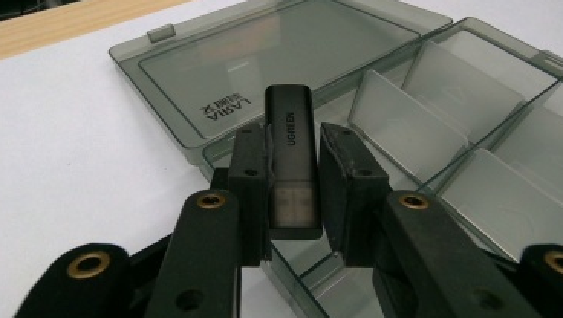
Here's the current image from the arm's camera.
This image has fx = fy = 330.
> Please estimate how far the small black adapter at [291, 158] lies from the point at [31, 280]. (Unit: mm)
127mm
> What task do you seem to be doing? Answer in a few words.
Moving a small device at an organizer box.
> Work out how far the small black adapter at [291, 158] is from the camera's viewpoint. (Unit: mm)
106mm
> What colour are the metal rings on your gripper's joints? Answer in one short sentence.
The rings are a brassy gold colour.
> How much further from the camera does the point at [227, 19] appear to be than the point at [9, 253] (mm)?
114mm
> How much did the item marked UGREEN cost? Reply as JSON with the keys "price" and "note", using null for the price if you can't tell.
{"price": null, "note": "The price can't be told from the photo."}
